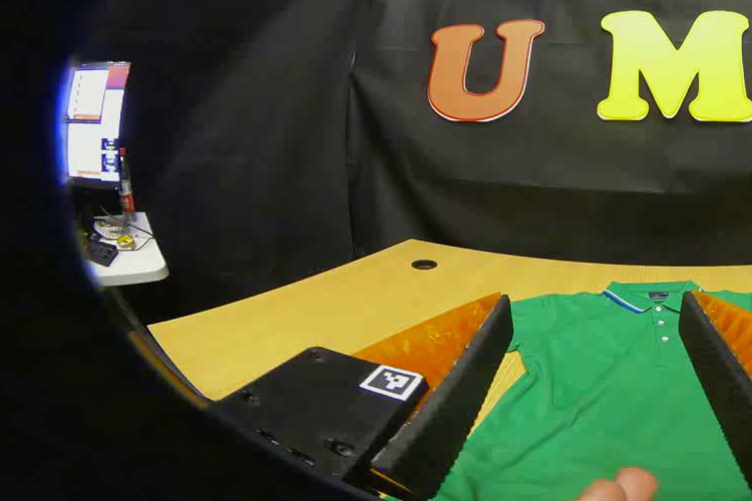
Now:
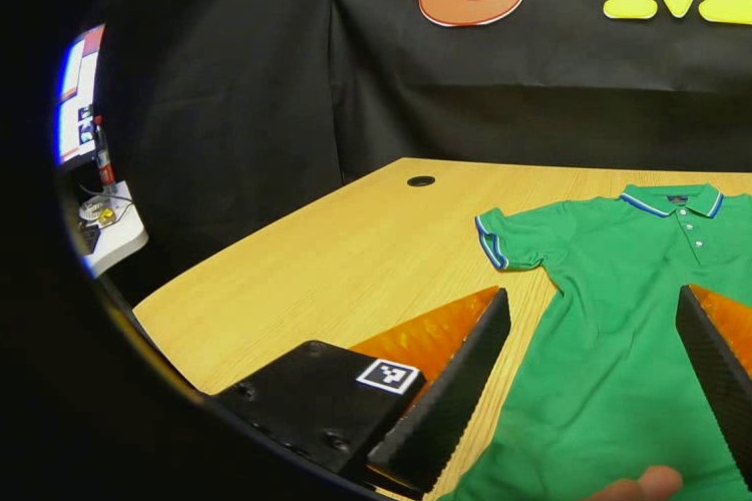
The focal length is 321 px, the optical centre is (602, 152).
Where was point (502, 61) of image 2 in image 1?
[503, 158]
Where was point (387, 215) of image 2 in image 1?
[390, 292]
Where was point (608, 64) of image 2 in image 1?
[600, 165]
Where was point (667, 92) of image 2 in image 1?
[656, 193]
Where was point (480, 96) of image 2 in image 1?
[483, 189]
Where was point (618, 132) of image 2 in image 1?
[609, 230]
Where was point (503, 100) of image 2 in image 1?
[503, 195]
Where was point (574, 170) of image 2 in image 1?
[566, 264]
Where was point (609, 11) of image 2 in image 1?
[602, 112]
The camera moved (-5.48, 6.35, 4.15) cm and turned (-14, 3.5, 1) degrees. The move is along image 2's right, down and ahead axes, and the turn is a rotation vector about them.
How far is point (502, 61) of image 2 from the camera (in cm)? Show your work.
Match in image 1: (503, 158)
Lens distortion: too large to triangulate
Depth by eye: about 58.8 cm
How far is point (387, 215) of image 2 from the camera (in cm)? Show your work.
Match in image 1: (390, 292)
Lens distortion: too large to triangulate
Depth by eye: about 39.4 cm
